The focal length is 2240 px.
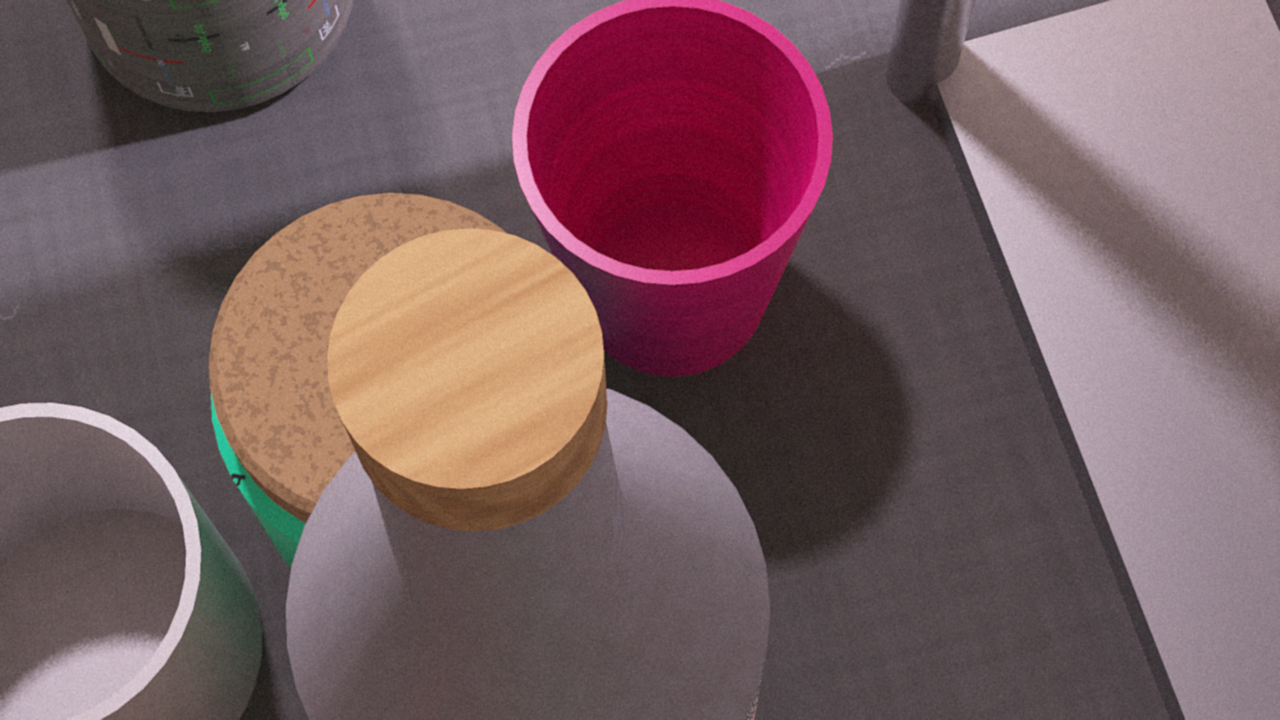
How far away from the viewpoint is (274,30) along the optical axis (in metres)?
0.55

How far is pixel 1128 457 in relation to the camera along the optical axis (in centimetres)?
53.9

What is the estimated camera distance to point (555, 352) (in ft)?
0.80

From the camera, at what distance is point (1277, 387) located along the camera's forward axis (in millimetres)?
544

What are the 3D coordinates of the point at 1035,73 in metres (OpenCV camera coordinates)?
(0.101, -0.073, 0.574)

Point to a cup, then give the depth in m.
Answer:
(673, 172), 0.559 m

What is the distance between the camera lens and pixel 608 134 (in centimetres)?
53.4

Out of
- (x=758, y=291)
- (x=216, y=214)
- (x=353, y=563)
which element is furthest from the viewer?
(x=216, y=214)

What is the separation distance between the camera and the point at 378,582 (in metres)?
0.31

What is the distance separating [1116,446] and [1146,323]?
0.109 feet

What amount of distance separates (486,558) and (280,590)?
0.942ft

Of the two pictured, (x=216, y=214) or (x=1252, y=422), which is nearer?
(x=1252, y=422)

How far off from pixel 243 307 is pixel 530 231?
141 mm

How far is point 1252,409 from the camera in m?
0.54

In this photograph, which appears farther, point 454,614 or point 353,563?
point 353,563

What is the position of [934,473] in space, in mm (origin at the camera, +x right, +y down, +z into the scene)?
(73, 28, 551)

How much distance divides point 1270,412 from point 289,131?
25.9 cm

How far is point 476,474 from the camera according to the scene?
0.781 feet
